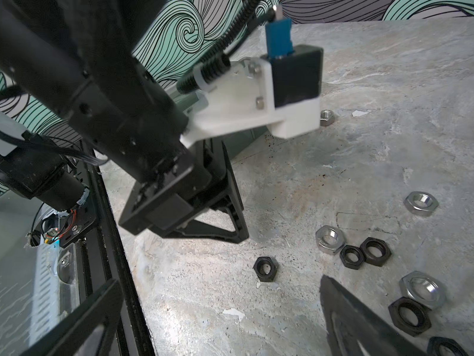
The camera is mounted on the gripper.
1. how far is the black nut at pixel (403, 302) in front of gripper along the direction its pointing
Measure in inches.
1.3
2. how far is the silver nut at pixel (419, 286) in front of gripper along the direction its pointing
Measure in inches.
1.7
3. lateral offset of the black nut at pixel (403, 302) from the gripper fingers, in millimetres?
146 to the right
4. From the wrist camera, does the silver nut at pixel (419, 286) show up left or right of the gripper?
right
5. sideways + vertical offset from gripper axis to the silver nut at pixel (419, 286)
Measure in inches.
6.4 to the right; 2.4 down
